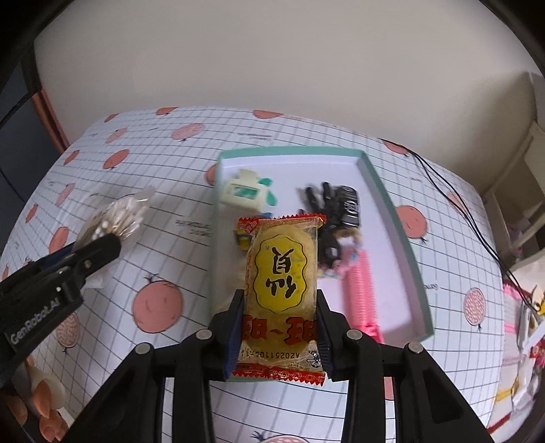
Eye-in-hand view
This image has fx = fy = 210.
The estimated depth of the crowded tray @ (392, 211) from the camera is 0.246 metres.
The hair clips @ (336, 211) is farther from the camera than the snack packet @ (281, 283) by 0.138 metres.
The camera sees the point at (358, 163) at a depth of 0.317 metres.
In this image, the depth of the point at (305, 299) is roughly 0.101 metres.
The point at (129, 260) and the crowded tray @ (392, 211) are 0.352 metres apart.
